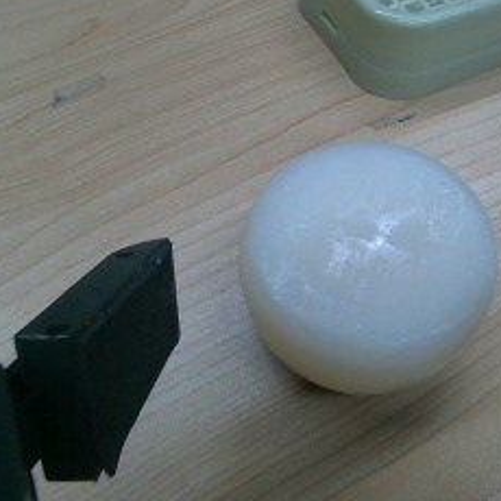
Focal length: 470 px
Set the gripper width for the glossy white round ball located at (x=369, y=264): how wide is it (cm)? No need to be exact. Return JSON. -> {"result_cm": 6}
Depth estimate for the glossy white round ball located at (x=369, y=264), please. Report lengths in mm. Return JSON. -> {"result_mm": 108}
